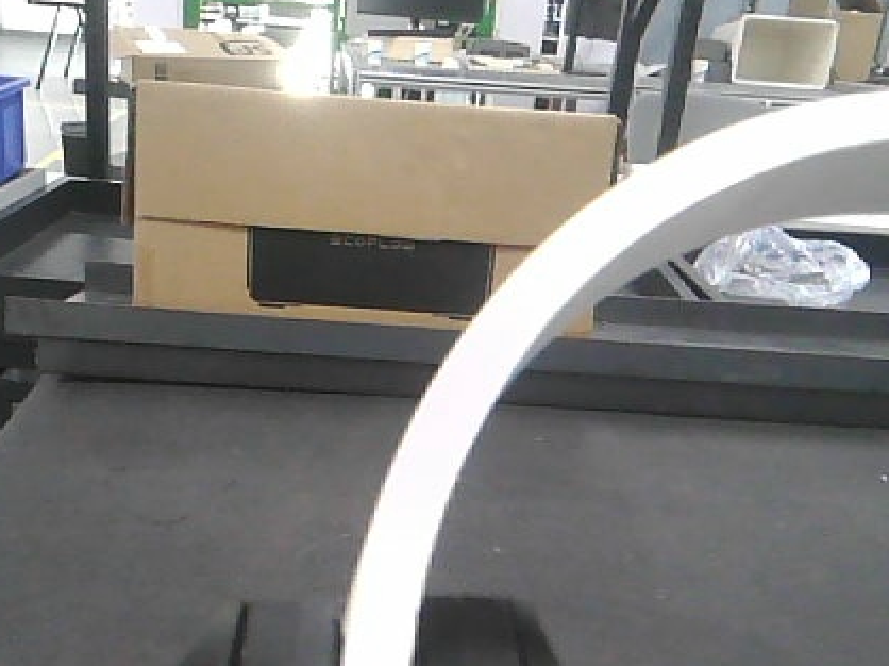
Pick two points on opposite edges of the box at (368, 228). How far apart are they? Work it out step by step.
Real span ≈ 21.6 cm
Opposite edges: (362, 320), (378, 101)
Apparent span = √((378 - 362)² + (320 - 101)²) = 220 px
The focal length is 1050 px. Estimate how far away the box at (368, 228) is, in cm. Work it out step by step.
Distance from the camera = focal length × real span / apparent span = 1050 × 21.6 / 220 = 103.1 cm
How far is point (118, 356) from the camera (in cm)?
105.6
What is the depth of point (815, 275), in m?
1.78
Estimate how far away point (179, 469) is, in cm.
90.2
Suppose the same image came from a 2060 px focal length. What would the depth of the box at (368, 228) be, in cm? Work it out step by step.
Distance from the camera = focal length × real span / apparent span = 2060 × 21.6 / 220 = 202.3 cm
